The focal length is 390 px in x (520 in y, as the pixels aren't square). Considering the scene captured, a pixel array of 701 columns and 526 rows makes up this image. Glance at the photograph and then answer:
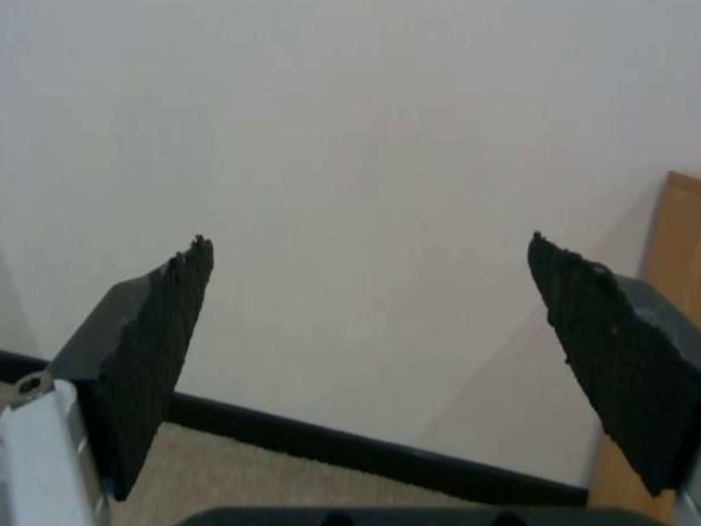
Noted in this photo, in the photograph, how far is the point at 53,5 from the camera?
0.538 metres

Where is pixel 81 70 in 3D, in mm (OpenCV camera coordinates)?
(-402, -216, 560)

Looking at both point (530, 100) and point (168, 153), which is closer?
point (530, 100)

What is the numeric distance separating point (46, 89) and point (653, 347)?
757mm

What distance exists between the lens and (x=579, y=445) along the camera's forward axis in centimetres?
60.7

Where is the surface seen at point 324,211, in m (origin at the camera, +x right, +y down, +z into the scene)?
(-0.038, -0.058, 0.563)

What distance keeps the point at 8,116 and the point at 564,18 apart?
81.6 centimetres

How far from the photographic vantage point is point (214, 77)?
0.532 meters

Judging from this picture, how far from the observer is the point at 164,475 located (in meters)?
0.620

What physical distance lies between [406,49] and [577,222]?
28.2cm

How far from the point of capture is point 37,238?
25.96 inches

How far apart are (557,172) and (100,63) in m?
0.650

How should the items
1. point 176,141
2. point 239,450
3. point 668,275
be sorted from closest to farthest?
point 668,275
point 176,141
point 239,450

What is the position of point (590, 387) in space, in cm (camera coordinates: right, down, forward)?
(6.2, 2.4, 10.2)

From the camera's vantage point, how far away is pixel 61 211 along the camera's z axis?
636mm

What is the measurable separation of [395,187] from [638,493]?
41.9 centimetres

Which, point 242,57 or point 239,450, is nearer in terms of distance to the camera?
point 242,57

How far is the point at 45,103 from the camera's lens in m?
0.584

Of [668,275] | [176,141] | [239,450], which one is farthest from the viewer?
[239,450]

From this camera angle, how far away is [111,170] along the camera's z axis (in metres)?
0.598

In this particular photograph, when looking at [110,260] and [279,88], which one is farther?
[110,260]

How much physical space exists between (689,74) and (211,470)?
2.537 feet

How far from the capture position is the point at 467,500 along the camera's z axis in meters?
0.646
